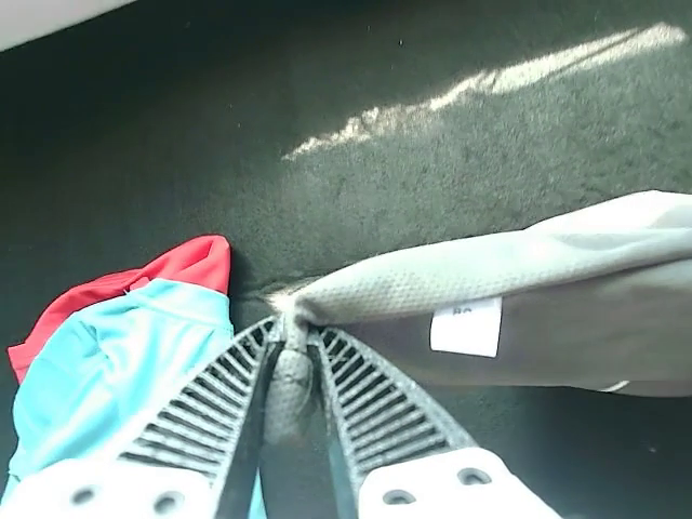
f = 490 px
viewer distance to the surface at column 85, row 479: 7.3 cm.
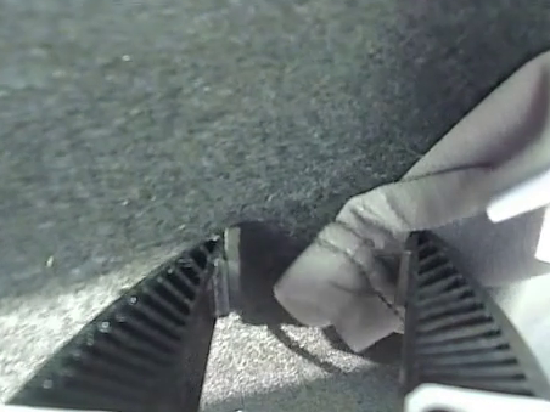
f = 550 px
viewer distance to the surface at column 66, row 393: 8.5 cm.
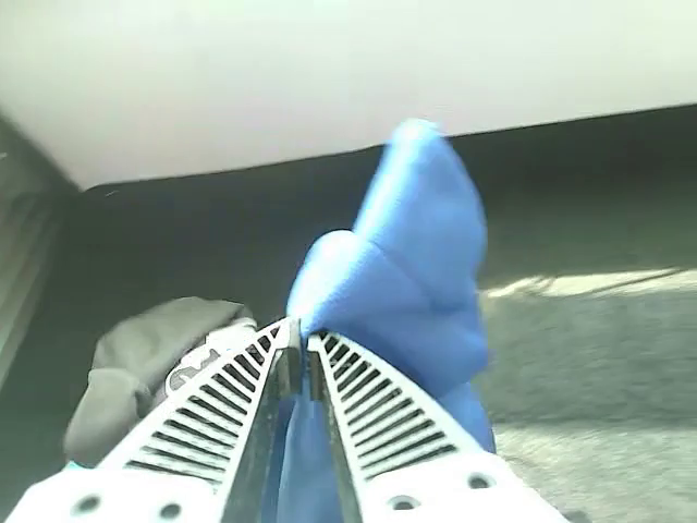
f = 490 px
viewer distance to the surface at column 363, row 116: 58.0 cm.
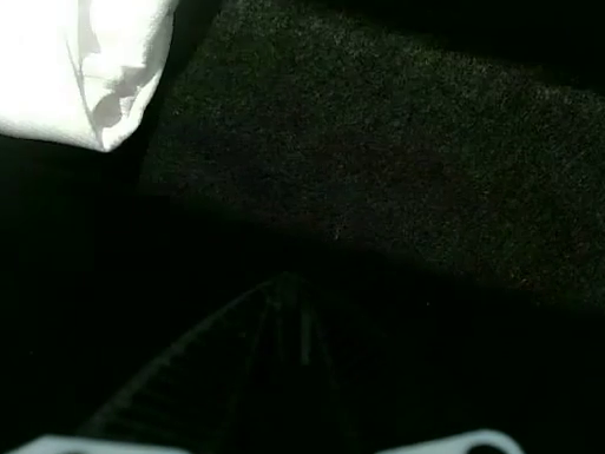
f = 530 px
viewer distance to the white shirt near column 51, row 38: 16.9 cm.
